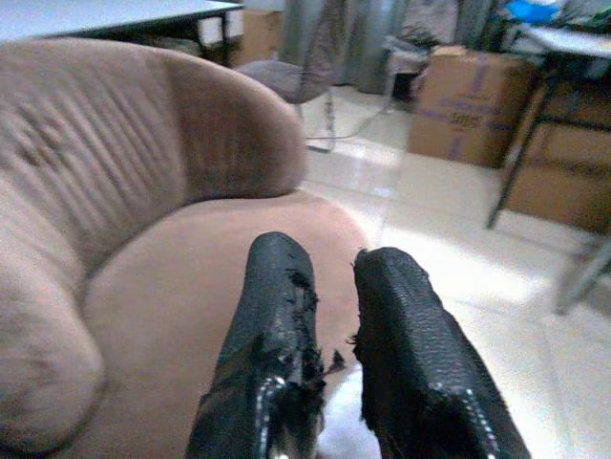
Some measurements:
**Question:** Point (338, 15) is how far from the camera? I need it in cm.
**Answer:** The camera is 143.7 centimetres from point (338, 15).

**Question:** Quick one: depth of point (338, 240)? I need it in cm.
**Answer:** 82.7 centimetres or so.

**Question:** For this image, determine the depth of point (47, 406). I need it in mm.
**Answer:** Approximately 424 millimetres.

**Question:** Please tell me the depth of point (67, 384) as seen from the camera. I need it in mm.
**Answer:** Looks like 447 millimetres.

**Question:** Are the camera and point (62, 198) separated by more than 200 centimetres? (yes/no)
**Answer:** No.

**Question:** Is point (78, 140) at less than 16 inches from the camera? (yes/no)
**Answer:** No.

